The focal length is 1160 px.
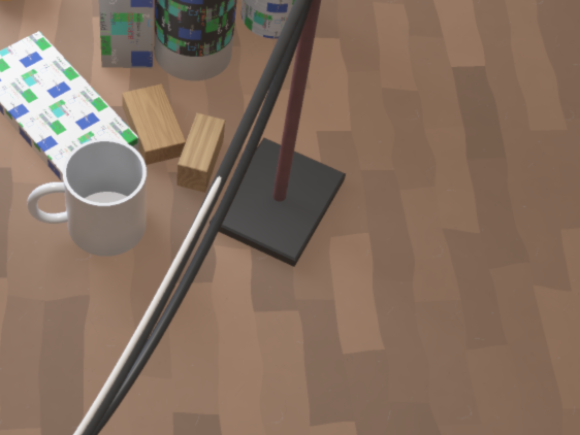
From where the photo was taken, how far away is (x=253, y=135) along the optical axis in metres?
0.968

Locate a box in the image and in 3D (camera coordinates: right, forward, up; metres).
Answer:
(47, 100), at (-0.256, 1.217, 0.124)

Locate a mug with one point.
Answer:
(100, 182)

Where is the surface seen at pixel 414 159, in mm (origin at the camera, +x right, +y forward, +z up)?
(134, 1252, 63)

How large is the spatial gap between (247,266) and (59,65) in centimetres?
31.1

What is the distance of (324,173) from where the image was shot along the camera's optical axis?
1.210m

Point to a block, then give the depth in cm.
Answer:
(153,124), 121.1 cm

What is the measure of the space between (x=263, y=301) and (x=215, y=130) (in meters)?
0.192

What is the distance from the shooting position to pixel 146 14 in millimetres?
1214

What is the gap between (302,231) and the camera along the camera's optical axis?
1.167m

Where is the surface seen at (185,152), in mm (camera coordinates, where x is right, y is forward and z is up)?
(-107, 1179, 67)

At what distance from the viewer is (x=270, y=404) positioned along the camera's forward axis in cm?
107.3

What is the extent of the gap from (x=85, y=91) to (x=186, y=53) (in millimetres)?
116

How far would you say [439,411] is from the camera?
3.569 ft

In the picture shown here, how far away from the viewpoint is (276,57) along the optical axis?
917mm

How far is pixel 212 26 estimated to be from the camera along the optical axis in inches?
47.84
